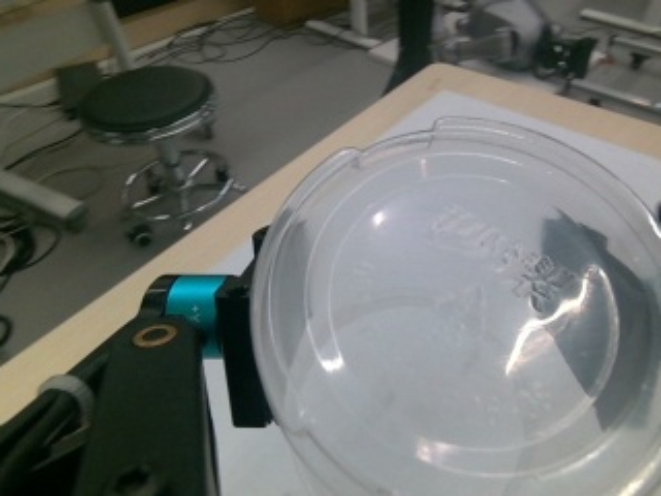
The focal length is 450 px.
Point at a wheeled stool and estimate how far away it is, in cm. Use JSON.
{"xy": [147, 106], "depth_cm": 104.3}
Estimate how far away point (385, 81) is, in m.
2.071
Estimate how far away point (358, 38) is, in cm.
229.6
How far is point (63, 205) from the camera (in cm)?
136.1
